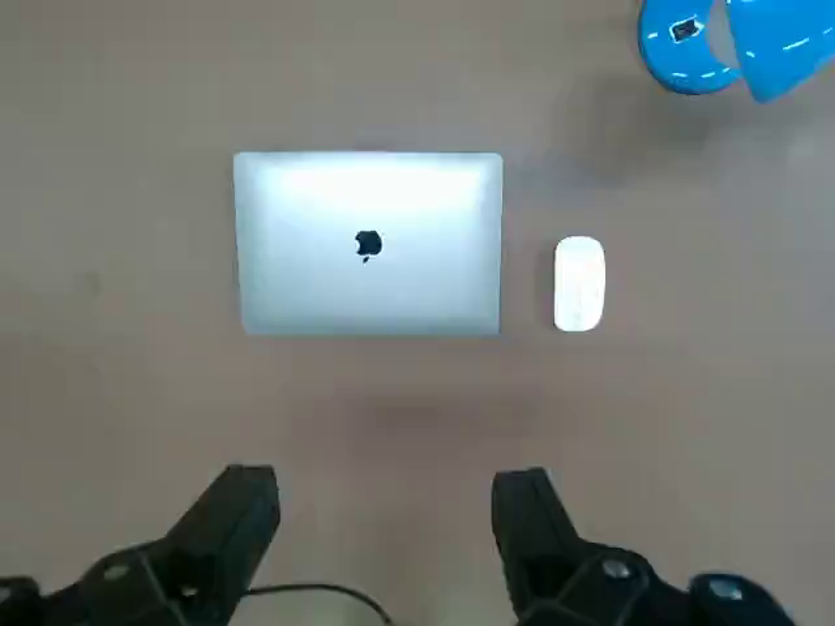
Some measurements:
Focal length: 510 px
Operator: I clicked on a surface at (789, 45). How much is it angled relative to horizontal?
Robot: 13°
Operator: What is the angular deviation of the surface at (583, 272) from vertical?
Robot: 86°
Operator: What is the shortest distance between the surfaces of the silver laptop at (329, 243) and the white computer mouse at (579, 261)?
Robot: 6.2 cm
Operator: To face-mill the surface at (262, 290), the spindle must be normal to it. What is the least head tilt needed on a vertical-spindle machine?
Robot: 3°
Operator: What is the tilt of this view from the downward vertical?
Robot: 9°
